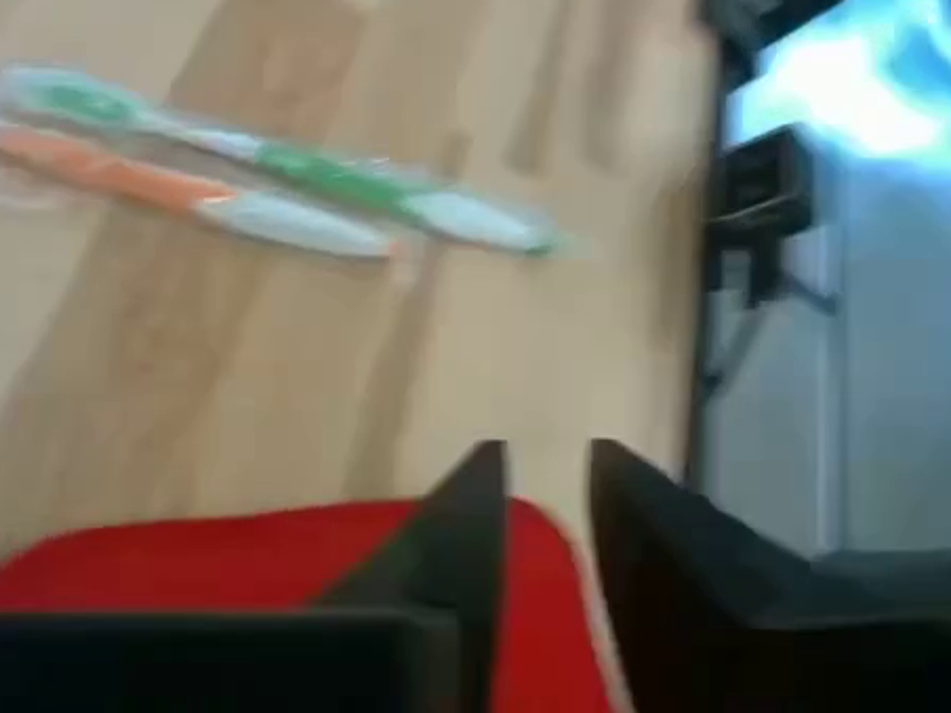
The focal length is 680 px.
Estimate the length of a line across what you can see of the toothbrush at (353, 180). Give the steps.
Physical size ≈ 19.2 cm
Edge pixels: (3, 77), (558, 241)
Size in pixels = √((558 - 3)² + (241 - 77)²) = 579 px
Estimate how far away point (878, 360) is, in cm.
207.1
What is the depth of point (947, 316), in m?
2.420
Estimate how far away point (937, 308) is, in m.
2.392
